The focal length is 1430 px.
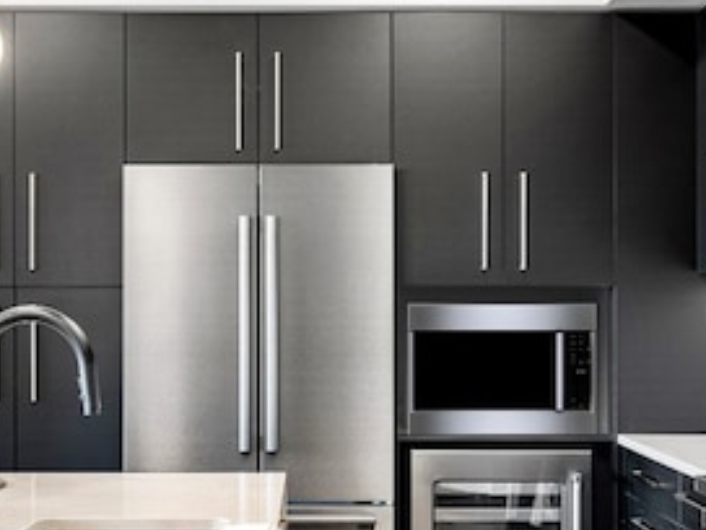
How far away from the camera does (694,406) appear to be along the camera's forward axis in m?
4.74

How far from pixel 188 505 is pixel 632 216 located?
222cm

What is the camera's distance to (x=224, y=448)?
4.58 meters

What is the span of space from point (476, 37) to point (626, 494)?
158 cm

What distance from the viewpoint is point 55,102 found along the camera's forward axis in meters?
4.72

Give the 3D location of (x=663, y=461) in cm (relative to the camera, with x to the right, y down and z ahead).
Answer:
(89, 56, 411)

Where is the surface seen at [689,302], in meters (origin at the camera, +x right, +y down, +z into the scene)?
(1.11, 0.13, 4.77)

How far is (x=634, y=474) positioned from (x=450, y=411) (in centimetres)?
63

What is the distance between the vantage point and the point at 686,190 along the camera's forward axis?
477 centimetres

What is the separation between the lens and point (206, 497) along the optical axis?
3.20m

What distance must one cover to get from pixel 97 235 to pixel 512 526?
1.67 meters

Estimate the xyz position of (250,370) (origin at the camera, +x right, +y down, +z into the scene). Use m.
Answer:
(-0.33, 0.34, 4.58)

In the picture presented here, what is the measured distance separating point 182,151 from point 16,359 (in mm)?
876

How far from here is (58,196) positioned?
4.72 meters

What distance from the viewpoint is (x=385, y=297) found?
461 centimetres

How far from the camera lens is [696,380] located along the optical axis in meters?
4.75

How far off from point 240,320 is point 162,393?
345 millimetres

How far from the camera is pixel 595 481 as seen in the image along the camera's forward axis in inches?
186
